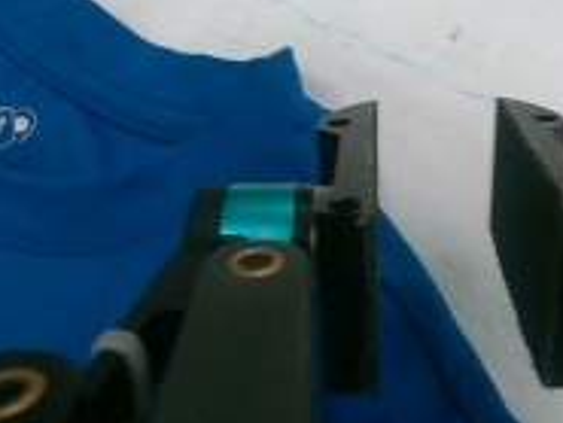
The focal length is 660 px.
1. From where the camera is, is point <13, 153> the more distant one compared to point <351, 159>?
A: No B: Yes
B
2. Give me the depth of point <534, 403>.
A: 11.4 centimeters B: 7.3 centimeters
A
3. Is point <442, 318> nearer the camera than point <418, 10>, or is it the reverse?
A: point <442, 318> B: point <418, 10>
A
4. camera distance: point <485, 369> less than point <366, 68>?
A: Yes B: No
A
5. How far is point <485, 369> from point <13, 153>?
A: 7.6 centimeters B: 11.3 centimeters
B
